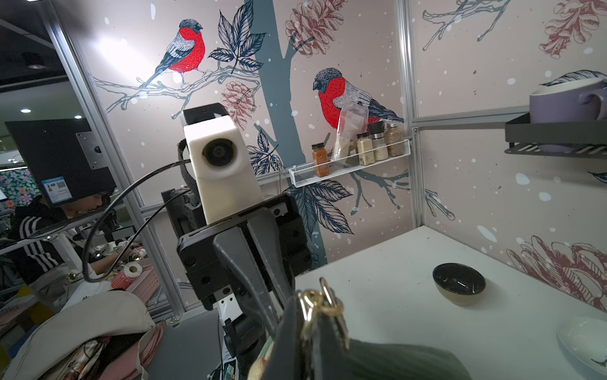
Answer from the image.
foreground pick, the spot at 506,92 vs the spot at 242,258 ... spot at 242,258
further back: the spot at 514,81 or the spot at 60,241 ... spot at 60,241
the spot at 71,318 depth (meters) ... 0.597
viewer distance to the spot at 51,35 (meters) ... 0.516
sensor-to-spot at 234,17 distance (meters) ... 0.650
